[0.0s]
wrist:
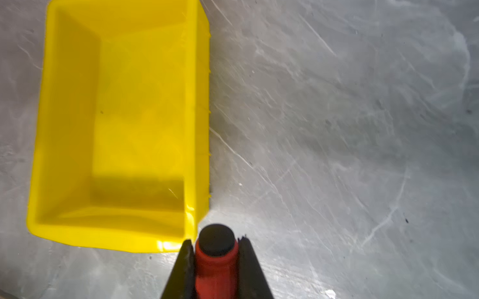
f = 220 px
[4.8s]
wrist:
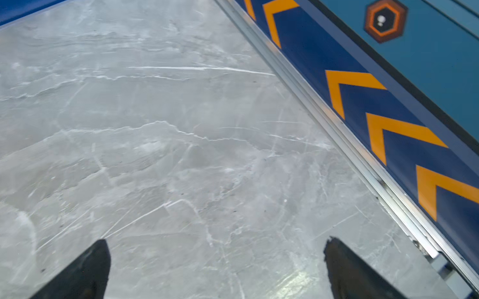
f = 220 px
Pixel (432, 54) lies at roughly twenty-two centimetres from the camera.
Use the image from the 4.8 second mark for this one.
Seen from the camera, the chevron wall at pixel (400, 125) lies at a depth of twenty-nine centimetres.
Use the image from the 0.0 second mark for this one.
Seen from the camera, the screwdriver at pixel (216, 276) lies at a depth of seven centimetres.
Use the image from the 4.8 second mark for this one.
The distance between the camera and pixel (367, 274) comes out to eight centimetres.
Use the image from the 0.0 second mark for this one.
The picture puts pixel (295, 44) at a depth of twenty-five centimetres.
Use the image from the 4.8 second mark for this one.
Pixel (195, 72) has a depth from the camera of thirty-two centimetres.
